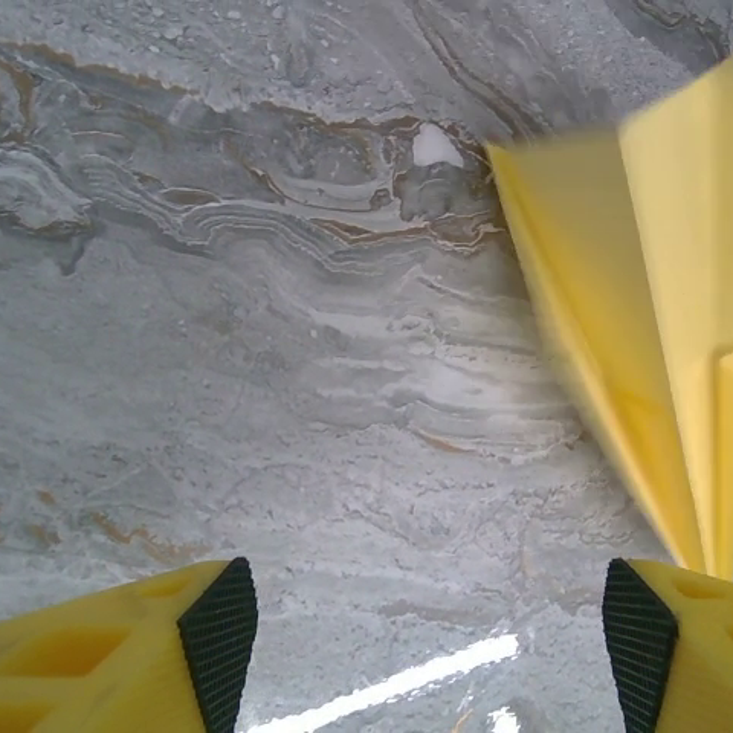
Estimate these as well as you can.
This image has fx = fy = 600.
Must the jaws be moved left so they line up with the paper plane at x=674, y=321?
Nope.
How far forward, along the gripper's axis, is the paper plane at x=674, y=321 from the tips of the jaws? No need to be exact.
0.12 m.
